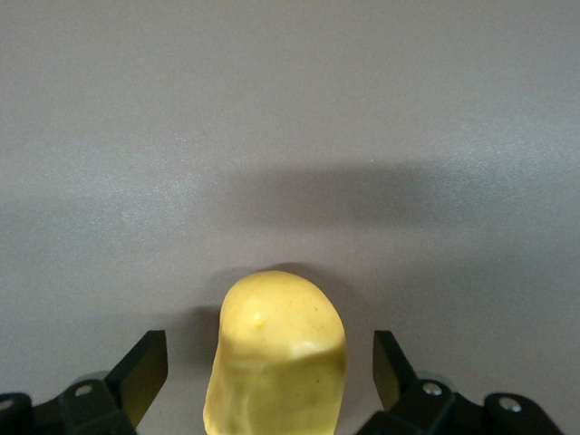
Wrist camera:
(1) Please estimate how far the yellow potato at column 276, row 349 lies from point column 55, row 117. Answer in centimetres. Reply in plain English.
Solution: The segment joining the yellow potato at column 276, row 349 and point column 55, row 117 has a length of 14.7 cm.
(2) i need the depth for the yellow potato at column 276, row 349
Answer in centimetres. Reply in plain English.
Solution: From the lens, the yellow potato at column 276, row 349 is about 13.1 cm away.
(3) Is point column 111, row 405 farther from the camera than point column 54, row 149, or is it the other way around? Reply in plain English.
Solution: Out of point column 111, row 405 and point column 54, row 149, the one further from the camera is point column 54, row 149.
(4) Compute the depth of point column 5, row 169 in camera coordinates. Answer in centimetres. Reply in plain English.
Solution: Point column 5, row 169 appears at a camera distance of 16.5 cm.
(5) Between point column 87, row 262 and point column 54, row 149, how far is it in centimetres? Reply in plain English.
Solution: As the crow flies, point column 54, row 149 to point column 87, row 262 is 5.6 cm.
